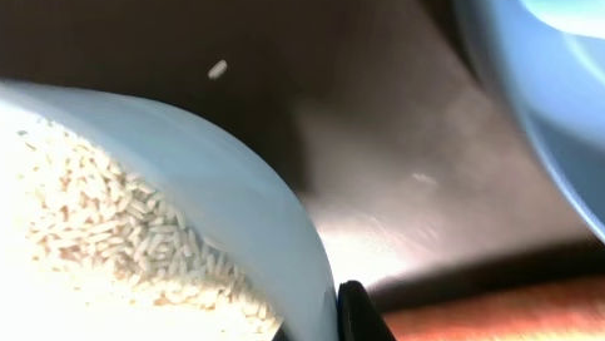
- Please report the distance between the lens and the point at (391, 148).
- I'd estimate 12.0 centimetres.
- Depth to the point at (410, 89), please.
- Estimated at 11.5 centimetres.
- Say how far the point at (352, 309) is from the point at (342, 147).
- The distance is about 5.3 centimetres.
